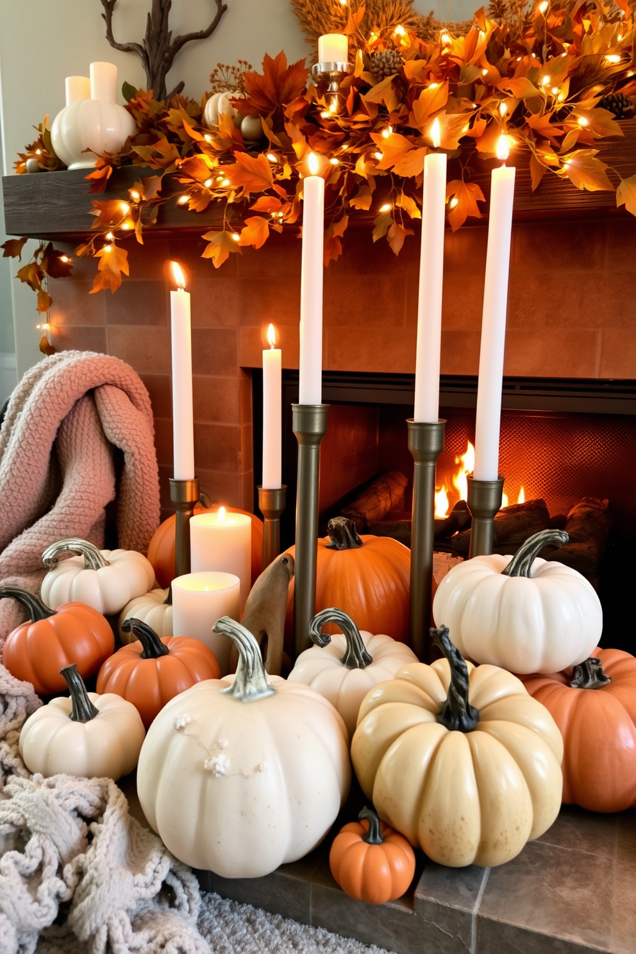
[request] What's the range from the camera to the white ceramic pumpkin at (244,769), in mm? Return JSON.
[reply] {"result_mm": 679}
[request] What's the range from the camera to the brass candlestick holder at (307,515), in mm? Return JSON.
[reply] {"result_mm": 866}
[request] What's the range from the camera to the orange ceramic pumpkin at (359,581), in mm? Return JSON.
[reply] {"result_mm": 934}
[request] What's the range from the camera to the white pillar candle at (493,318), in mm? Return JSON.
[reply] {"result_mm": 825}
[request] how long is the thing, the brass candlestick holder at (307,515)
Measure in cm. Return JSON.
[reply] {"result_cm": 21.8}
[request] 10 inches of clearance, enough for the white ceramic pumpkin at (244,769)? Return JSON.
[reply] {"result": true}
